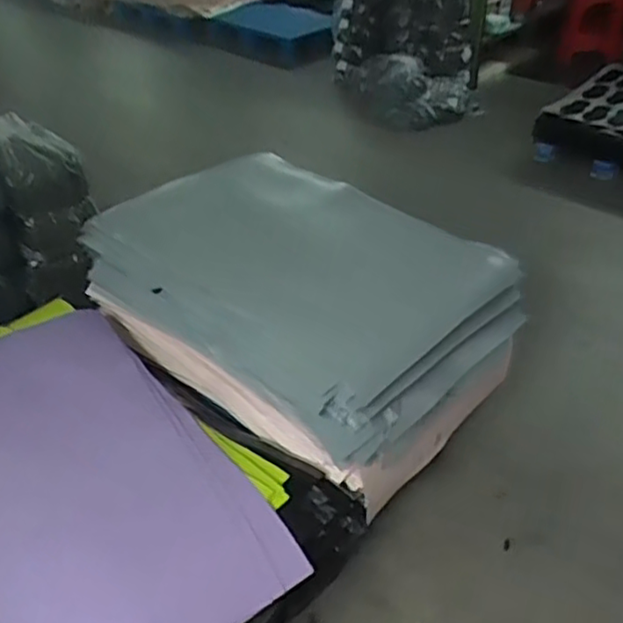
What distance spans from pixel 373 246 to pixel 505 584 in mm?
765

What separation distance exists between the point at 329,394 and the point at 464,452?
1.773ft

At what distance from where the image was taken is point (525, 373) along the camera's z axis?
6.136 feet

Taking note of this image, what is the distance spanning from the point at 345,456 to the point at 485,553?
18.55 inches

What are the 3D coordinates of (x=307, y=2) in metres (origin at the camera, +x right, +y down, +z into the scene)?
(-0.014, -1.223, 2.634)

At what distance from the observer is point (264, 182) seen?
1.522 m

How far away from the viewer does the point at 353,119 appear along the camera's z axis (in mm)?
2719

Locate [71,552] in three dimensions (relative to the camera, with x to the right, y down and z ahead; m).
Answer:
(-0.399, 0.401, 1.112)

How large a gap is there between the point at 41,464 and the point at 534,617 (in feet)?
3.284

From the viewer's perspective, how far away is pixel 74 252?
170.2 centimetres

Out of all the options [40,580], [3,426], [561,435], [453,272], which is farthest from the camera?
[561,435]

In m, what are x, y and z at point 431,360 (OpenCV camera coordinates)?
(0.231, 0.094, 1.279)

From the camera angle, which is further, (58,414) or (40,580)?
(58,414)

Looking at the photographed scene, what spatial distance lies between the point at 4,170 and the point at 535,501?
145.3 cm

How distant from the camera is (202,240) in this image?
147.9 centimetres

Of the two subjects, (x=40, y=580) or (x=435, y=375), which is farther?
(x=435, y=375)

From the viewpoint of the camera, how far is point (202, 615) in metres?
1.046

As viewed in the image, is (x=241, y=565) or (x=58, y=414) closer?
(x=241, y=565)

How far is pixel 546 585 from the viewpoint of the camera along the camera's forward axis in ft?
4.759

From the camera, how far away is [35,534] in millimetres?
1125

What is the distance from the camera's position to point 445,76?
2.484m

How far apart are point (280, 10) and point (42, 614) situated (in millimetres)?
2049

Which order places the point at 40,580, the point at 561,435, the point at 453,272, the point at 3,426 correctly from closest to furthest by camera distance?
the point at 40,580 < the point at 3,426 < the point at 453,272 < the point at 561,435
